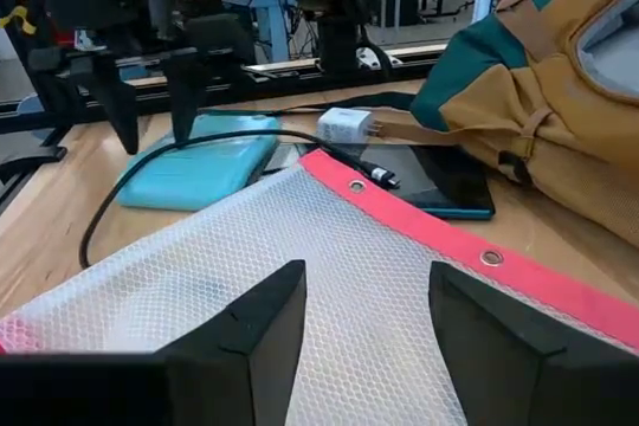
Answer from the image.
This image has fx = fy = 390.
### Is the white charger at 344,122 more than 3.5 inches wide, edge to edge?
no

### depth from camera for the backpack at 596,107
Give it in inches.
Roughly 9.5 inches.

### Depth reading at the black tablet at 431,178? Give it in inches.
Roughly 12.5 inches from the viewpoint.

